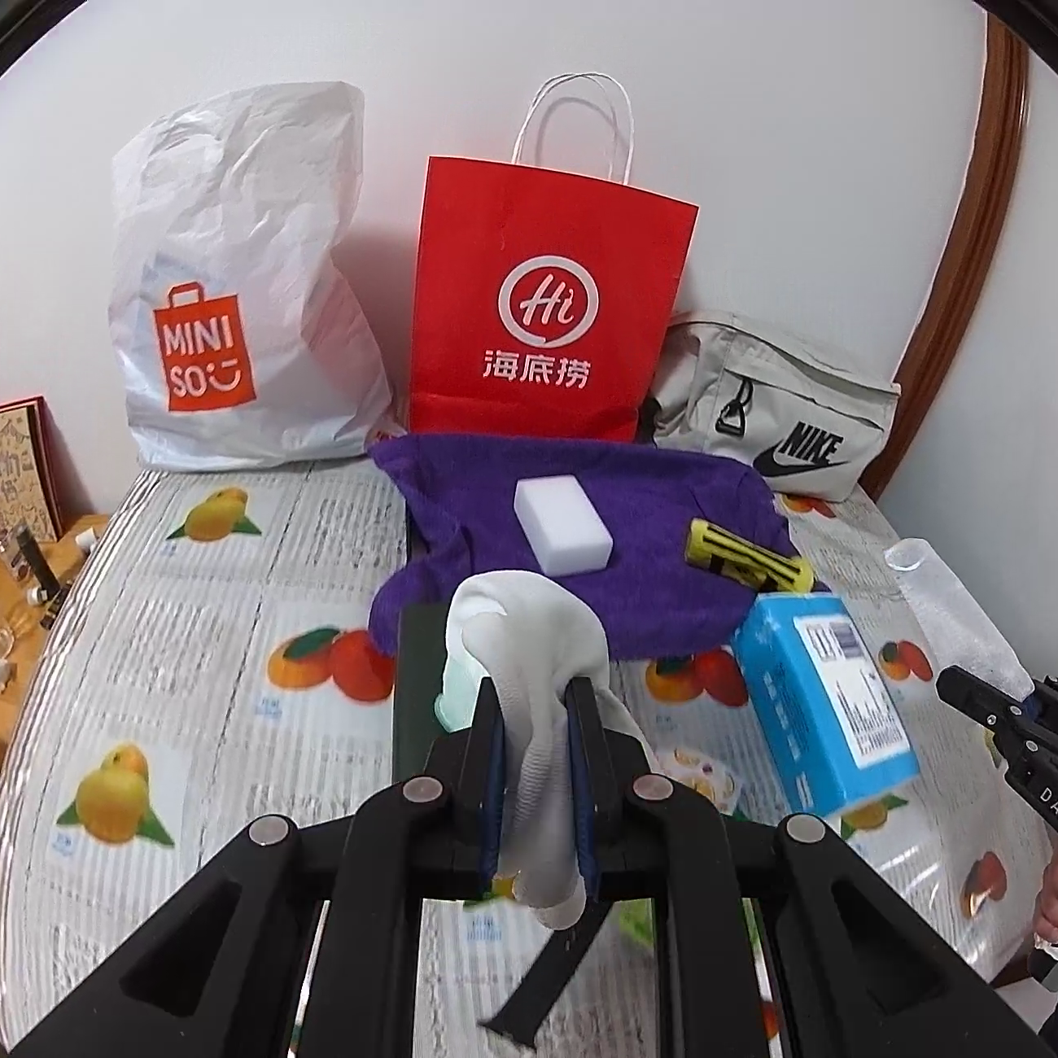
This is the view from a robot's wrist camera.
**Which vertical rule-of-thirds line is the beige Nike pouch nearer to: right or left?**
Right

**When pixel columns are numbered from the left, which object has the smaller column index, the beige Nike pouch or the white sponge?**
The white sponge

